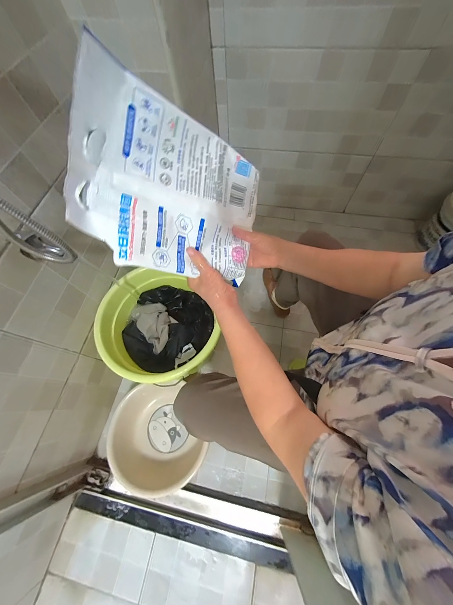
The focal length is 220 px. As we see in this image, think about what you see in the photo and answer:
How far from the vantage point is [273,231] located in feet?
3.836

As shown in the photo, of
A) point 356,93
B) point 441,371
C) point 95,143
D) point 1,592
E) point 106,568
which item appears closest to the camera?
point 441,371

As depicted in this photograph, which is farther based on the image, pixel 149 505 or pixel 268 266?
pixel 149 505

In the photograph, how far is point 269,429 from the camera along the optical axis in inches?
11.99

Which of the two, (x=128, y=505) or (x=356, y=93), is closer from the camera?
(x=128, y=505)

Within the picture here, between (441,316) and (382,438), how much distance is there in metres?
0.138

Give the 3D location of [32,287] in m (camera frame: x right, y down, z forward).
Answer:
(-0.412, -0.031, 0.468)

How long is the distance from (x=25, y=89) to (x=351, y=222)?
53.26 inches

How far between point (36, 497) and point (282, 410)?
65.4 centimetres

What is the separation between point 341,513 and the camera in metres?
0.184

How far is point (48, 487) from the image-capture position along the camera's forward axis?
1.853 feet

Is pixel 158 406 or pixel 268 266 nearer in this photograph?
pixel 268 266

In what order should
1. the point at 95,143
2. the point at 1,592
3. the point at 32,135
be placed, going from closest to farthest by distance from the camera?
the point at 95,143
the point at 32,135
the point at 1,592

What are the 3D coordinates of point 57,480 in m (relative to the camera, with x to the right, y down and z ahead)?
(-0.467, 0.492, 0.610)

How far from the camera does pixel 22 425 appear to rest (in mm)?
493

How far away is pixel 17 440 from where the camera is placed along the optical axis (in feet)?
1.591

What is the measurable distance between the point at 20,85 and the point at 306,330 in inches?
40.36

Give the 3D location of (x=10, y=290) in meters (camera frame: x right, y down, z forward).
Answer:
(-0.417, -0.024, 0.425)

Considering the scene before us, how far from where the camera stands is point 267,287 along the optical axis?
3.188 ft

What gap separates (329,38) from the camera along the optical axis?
2.262 ft

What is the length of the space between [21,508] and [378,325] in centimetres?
80.9

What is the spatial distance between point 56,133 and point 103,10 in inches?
10.06

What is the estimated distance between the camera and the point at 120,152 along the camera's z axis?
1.055 feet
